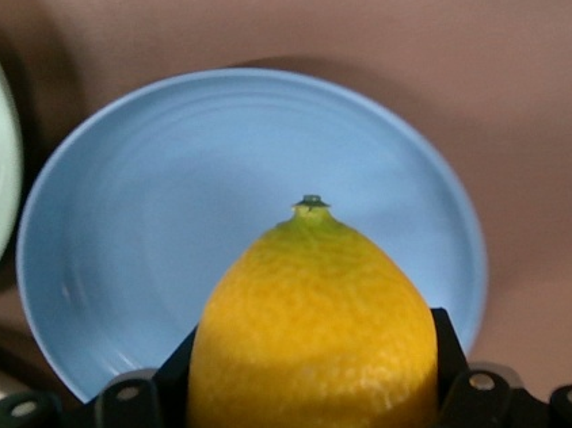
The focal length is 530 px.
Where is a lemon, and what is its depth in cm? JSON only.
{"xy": [316, 351], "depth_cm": 10.5}
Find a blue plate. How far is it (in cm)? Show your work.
Pixel: (174, 176)
Opposite edges: (18, 253), (466, 192)
Span in pixels = sqrt((466 - 18)**2 + (253 - 192)**2) = 452 px
Physical span ~ 18.6 cm
Distance from the camera = focal length * physical span / span in pixels = 530 * 18.6 / 452 = 21.8 cm
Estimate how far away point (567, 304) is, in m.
0.264
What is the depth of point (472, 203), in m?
0.246
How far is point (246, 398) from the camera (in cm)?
10.3
